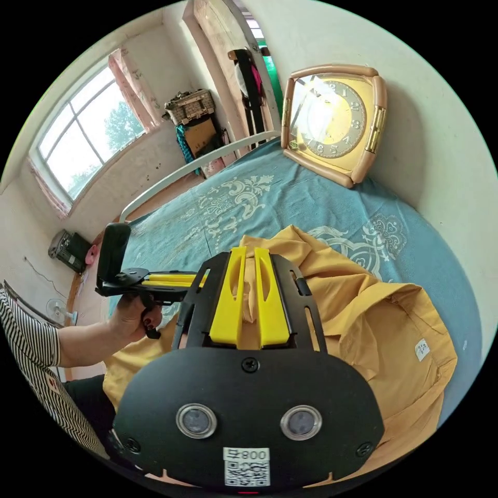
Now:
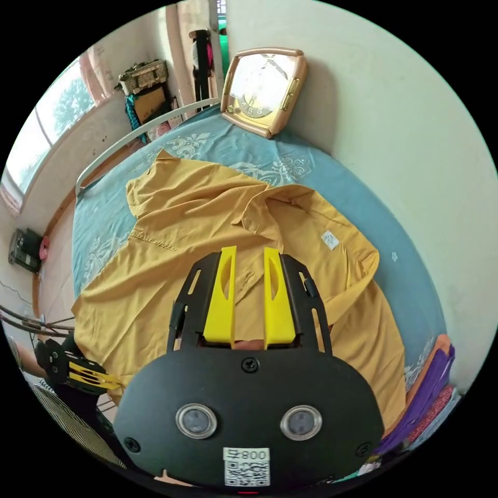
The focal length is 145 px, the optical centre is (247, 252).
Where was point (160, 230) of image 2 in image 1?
hidden
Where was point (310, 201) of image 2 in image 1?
[414, 301]
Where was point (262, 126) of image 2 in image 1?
[339, 171]
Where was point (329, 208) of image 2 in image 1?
[432, 311]
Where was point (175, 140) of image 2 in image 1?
[231, 183]
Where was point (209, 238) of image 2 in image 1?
hidden
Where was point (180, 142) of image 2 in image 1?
[238, 186]
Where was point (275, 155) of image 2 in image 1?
[363, 216]
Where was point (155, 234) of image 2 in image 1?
hidden
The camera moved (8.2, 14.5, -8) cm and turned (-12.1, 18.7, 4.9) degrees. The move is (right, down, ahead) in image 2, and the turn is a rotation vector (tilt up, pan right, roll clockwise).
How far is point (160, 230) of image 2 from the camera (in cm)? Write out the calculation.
In image 1: hidden, so can't triangulate
Depth ≈ 31.2 cm
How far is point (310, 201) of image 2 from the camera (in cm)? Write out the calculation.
In image 1: (414, 301)
Lens distortion: too large to triangulate
Depth ≈ 31.7 cm
